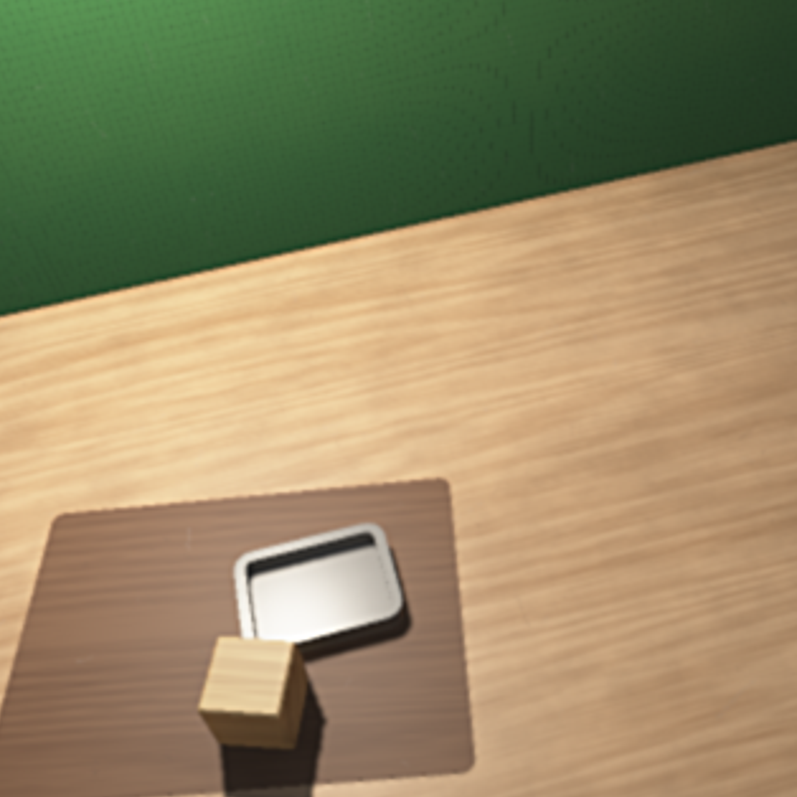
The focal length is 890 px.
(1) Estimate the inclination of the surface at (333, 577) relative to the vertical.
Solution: 90 deg
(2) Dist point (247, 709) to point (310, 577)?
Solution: 0.117 m
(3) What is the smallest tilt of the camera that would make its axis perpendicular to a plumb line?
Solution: 45 deg
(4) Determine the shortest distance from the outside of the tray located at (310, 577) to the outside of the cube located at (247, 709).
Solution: 0.008 m
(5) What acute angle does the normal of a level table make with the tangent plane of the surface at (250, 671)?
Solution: 90 deg
